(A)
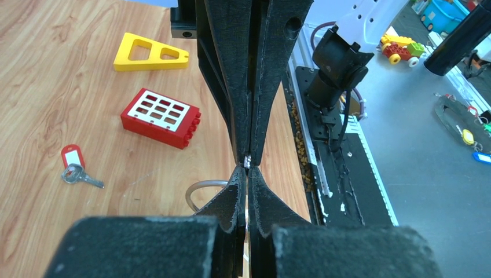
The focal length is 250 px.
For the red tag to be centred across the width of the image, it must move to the right.
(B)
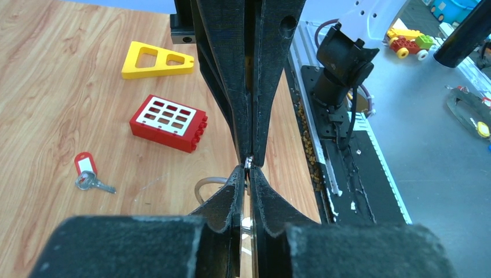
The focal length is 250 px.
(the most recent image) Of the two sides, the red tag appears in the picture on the left.
